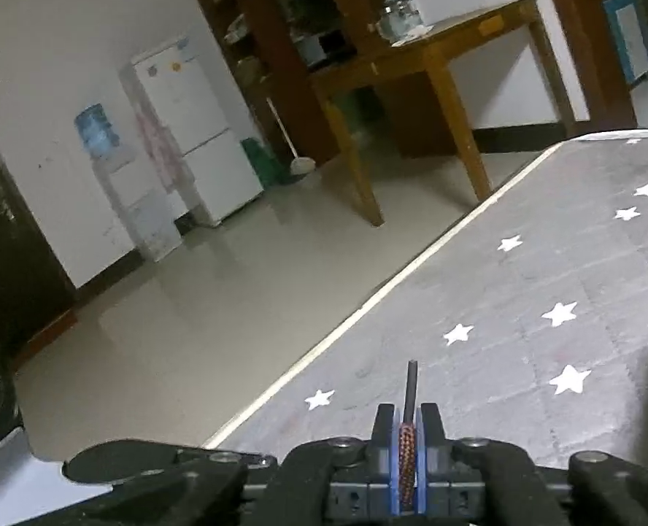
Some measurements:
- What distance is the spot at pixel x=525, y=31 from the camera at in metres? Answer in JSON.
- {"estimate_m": 2.20}
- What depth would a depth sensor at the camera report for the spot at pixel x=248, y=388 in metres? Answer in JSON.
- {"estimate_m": 1.91}
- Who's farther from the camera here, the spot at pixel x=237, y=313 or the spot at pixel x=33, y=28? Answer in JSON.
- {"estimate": "spot at pixel x=33, y=28"}
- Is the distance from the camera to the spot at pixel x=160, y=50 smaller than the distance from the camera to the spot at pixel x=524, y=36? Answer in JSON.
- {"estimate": false}
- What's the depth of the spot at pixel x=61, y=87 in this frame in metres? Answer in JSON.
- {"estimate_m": 3.85}
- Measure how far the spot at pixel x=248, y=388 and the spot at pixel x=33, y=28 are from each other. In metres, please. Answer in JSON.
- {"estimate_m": 3.62}
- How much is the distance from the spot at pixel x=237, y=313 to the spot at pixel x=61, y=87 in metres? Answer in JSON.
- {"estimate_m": 2.72}
